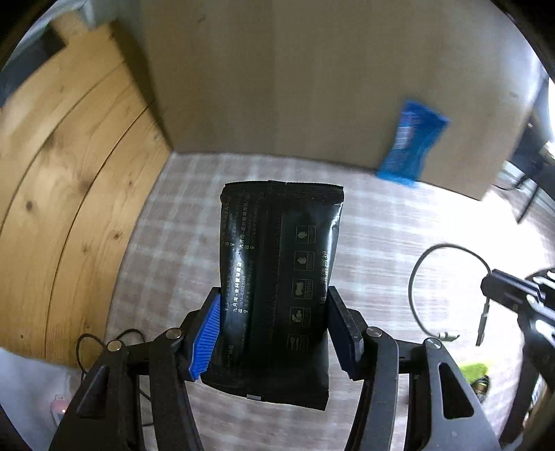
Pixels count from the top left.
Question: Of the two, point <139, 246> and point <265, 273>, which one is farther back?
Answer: point <139, 246>

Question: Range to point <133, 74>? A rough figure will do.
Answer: roughly 19 cm

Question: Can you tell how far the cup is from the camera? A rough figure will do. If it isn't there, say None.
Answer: None

